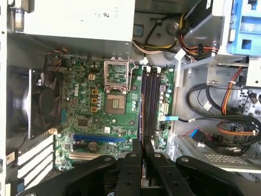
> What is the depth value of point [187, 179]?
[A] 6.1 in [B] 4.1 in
[B] 4.1 in
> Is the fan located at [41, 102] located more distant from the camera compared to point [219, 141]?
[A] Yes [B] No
[B] No
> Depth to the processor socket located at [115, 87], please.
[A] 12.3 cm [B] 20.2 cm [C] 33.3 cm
[C] 33.3 cm
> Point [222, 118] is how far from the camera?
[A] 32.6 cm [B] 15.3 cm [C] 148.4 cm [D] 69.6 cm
[A] 32.6 cm
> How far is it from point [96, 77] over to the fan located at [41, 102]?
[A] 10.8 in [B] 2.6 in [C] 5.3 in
[C] 5.3 in
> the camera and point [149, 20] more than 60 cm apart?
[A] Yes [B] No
[B] No
